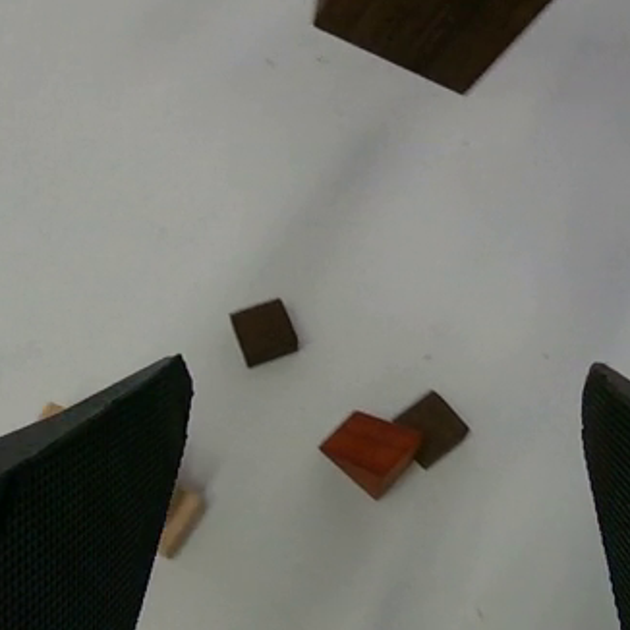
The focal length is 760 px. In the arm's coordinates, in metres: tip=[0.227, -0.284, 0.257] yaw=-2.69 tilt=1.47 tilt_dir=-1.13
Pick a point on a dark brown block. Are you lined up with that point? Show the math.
Dark brown block: pixel (265, 331)
Spot straight below the gripper: (351, 614)
Error right in the picture ≈ -0.055 m
Error up in the picture ≈ 0.139 m
Picture right, in the arm's axes = (cos(yaw), sin(yaw)) = (cos(-2.69), sin(-2.69)) = (-0.900, -0.436)
Picture up, in the arm's axes = (-sin(yaw), cos(yaw)) = (0.436, -0.900)
Move = error right × picture right + error up × picture up = -0.055 × (-0.900, -0.436) + 0.139 × (0.436, -0.900) = (0.110, -0.101) m
New position = tip + move = (0.227, -0.284) + (0.110, -0.101) = (0.337, -0.385) m
Length of the move = √(0.110² + (-0.101)²) = 0.149 m
Lined up (within 0.02 m)? 0.149 ≥ 0.02, so no
